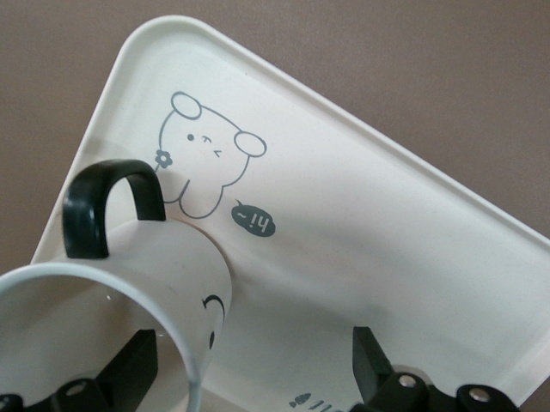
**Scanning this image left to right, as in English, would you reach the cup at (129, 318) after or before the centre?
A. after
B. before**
B

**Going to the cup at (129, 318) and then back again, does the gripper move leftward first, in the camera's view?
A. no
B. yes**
B

